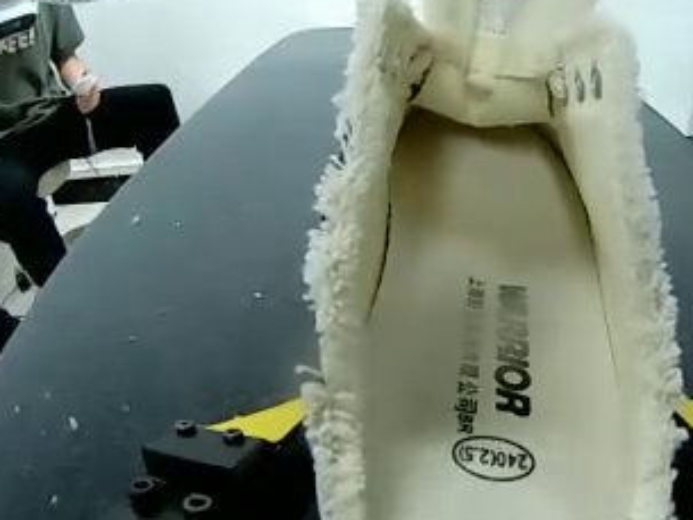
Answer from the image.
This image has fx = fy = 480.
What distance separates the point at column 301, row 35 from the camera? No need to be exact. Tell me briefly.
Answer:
Approximately 60cm.
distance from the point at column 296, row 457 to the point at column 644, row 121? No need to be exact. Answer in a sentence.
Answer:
I get 35cm.
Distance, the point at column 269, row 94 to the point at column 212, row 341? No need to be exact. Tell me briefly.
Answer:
28cm or so.
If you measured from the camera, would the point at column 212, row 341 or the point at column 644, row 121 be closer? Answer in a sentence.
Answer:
The point at column 212, row 341 is nearer.
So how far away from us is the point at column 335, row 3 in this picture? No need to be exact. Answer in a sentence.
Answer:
The point at column 335, row 3 sits about 127cm away.
